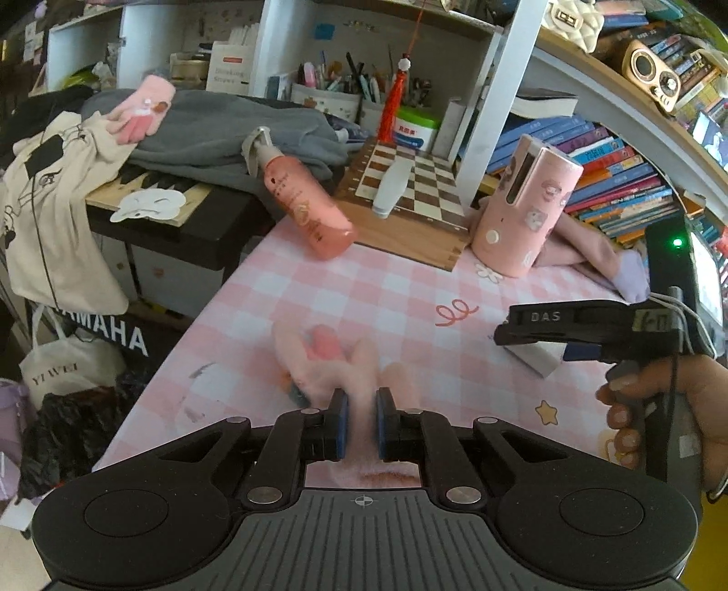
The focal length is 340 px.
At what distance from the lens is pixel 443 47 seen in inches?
21.96

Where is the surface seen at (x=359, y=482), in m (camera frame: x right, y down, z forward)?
(-0.003, 0.069, 0.127)

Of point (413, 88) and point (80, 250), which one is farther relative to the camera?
point (413, 88)

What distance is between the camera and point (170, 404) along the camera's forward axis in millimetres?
186

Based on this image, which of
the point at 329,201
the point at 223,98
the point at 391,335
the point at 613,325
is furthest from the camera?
the point at 223,98

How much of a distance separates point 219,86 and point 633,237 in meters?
0.908

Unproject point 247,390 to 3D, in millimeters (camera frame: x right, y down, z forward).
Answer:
(-78, 50, 210)

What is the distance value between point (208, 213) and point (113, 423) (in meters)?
0.706

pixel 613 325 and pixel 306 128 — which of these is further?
pixel 306 128

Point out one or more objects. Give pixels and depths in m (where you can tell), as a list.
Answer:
- fuzzy pink glove [327,359]
- pink checked tablecloth [364,291]: 0.307 m
- charger [537,359]: 0.282 m

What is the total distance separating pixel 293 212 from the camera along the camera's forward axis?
0.306 metres

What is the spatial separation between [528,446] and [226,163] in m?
0.391

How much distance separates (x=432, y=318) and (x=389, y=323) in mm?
45

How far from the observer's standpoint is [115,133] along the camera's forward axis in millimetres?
342

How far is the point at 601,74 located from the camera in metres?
0.336

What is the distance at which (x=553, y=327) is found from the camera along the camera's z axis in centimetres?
19.1

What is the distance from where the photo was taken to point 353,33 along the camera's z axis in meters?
0.581

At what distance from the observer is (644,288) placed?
46.4cm
